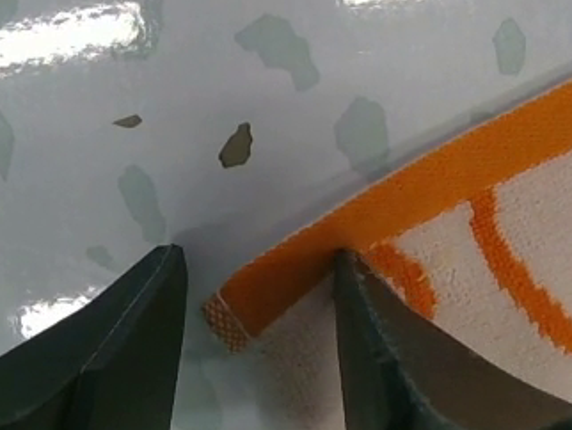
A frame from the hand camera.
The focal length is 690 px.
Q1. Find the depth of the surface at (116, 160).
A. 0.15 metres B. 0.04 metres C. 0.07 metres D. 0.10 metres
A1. A.

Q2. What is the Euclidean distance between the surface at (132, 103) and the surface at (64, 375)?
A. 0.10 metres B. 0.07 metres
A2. B.

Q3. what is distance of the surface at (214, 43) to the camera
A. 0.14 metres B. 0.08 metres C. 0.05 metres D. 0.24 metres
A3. A.

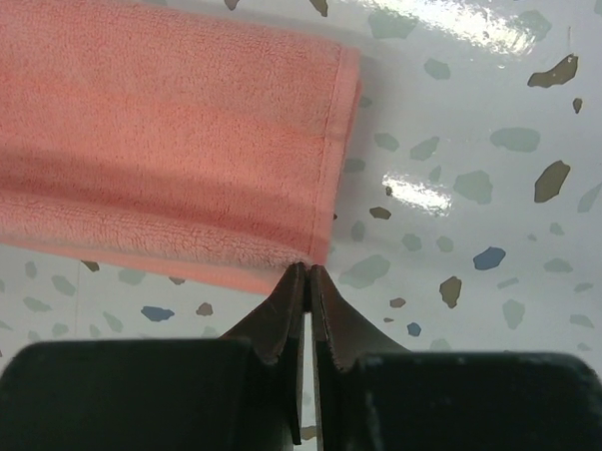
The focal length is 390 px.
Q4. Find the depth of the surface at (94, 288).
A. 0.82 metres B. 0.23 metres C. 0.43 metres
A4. B.

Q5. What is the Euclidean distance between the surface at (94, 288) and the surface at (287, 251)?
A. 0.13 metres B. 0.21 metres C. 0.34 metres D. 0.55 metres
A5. A.

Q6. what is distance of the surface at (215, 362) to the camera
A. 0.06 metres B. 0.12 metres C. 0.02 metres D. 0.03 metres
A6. D.

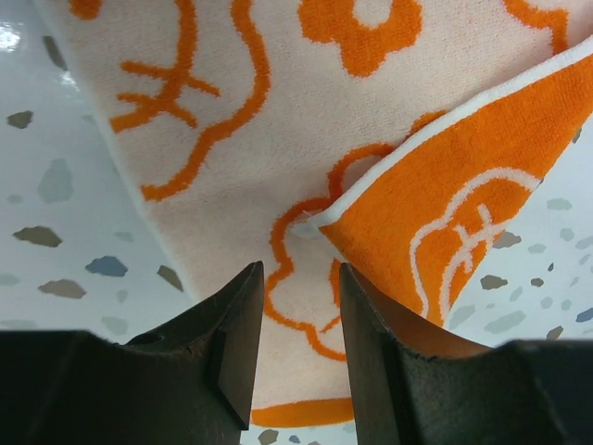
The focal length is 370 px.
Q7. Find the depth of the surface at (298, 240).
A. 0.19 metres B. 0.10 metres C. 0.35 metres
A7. A.

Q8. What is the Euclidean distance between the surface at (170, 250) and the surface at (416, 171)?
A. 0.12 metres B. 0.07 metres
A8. A.

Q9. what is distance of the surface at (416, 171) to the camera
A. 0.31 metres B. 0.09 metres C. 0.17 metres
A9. C.

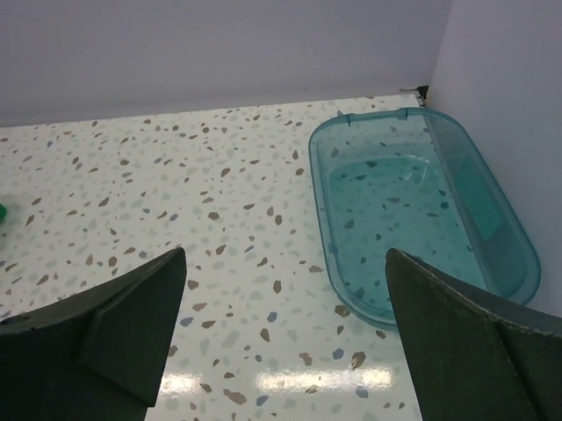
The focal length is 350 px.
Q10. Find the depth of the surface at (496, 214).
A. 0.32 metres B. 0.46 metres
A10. B.

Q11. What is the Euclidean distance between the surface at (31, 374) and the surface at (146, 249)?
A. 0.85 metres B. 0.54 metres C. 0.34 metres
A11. B.

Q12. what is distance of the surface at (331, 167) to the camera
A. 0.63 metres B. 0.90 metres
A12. A.

